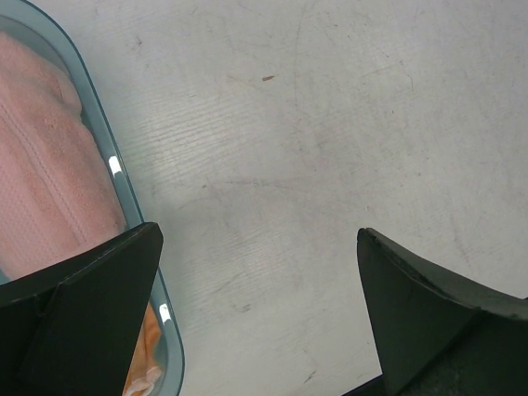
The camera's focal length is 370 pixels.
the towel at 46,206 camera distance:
25.3 cm
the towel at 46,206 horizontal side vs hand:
Left
